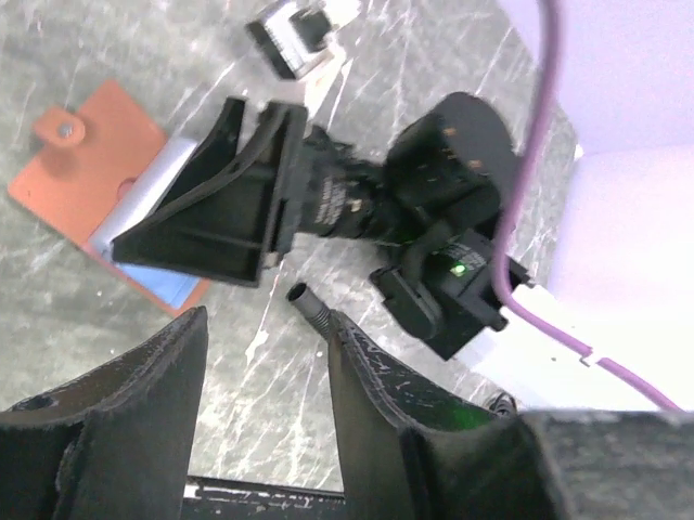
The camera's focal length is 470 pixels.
> How far does the hand need to go straight ahead to be even with the black ribbed hose at pixel (x=305, y=300) in mm? Roughly is fine.
About 170 mm
> L/R offset to the black ribbed hose at pixel (x=305, y=300) from the tips in mm? Roughly is fine.
22 mm right
